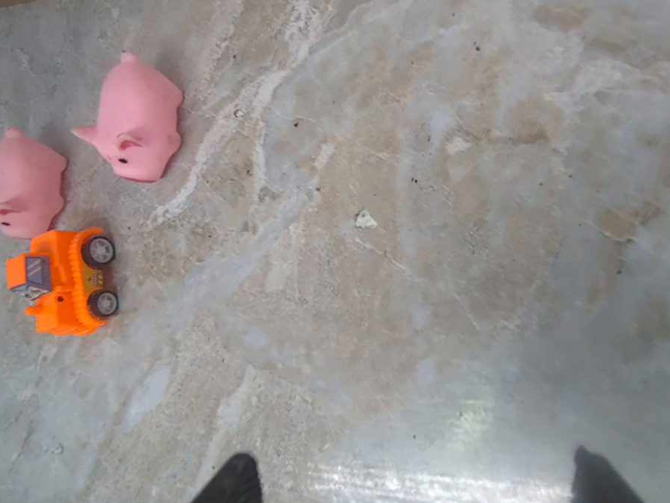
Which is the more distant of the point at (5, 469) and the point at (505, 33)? The point at (5, 469)
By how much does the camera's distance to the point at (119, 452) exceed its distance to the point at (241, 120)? 37 millimeters
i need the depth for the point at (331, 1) 192 millimeters
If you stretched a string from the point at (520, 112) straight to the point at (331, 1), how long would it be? 88 millimeters
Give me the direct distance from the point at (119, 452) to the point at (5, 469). 86 millimeters
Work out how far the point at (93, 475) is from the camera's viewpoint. 262 millimeters
